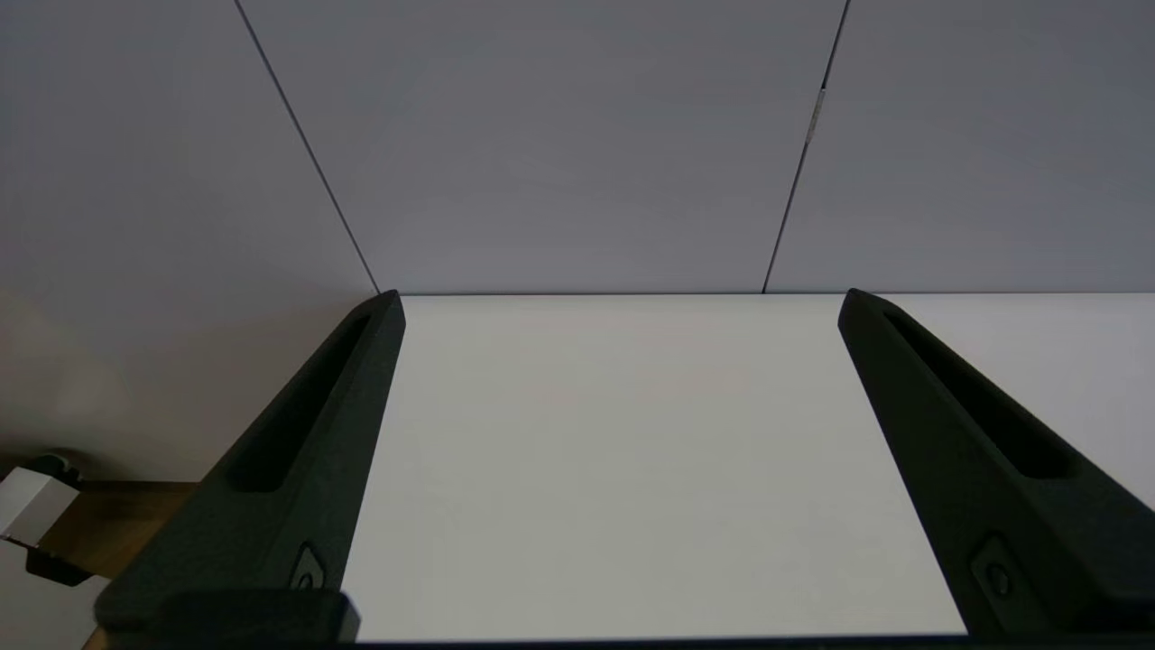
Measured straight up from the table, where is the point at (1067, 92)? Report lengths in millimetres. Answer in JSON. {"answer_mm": 223}
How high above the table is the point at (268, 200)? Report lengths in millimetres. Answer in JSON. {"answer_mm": 138}
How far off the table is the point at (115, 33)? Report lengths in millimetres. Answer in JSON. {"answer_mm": 289}
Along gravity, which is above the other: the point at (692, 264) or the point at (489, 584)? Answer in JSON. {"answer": "point at (692, 264)"}
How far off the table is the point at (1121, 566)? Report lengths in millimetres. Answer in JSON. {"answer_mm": 390}
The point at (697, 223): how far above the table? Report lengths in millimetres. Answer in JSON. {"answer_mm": 101}
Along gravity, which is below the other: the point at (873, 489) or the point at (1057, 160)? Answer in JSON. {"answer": "point at (873, 489)"}
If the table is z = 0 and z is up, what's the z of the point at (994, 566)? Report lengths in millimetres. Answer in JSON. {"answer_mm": 376}
